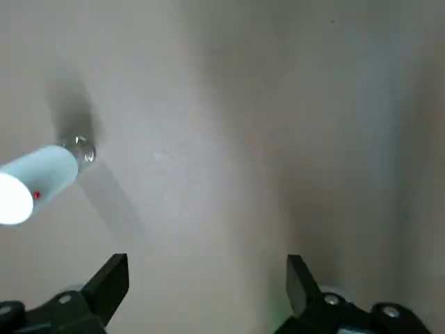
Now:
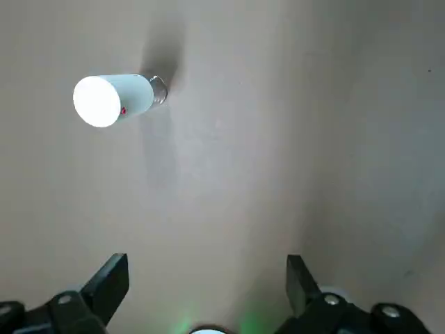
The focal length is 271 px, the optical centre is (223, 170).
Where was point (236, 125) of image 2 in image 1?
[176, 153]
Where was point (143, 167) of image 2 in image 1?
[106, 230]
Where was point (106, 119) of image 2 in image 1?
[21, 212]
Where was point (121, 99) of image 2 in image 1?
[29, 185]
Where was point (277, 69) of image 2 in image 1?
[189, 83]
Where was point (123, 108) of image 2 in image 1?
[35, 192]
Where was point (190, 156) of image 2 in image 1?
[146, 201]
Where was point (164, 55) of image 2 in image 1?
[75, 115]
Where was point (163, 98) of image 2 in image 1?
[92, 155]
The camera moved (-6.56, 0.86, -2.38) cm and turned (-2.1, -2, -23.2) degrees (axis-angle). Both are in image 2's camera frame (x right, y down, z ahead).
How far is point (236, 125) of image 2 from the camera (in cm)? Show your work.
In image 1: (176, 153)
Lens distortion: small
Corrected for the turn = (176, 153) rotated by (2.1, 2, 23.2) degrees = (198, 128)
Parallax in x = 198 - 236 = -38 px
Pixels from centre = 198 - 223 = -25 px
Depth = (focal length * move right - pixels from centre * move ahead) / parallax = (271 * (-6.56) - (-25) * (-2.38)) / (-38) = (-1777.76 - 59.5) / (-38) = -1837.26 / (-38) = 48.3 cm
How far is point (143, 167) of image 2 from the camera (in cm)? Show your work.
In image 1: (106, 230)
Lens distortion: small
Corrected for the turn = (106, 230) rotated by (2.1, 2, 23.2) degrees = (105, 171)
Parallax in x = 105 - 143 = -38 px
Pixels from centre = 105 - 223 = -118 px
Depth = (focal length * move right - pixels from centre * move ahead) / parallax = (271 * (-6.56) - (-118) * (-2.38)) / (-38) = (-1777.76 - 280.84) / (-38) = -2058.6 / (-38) = 54.2 cm
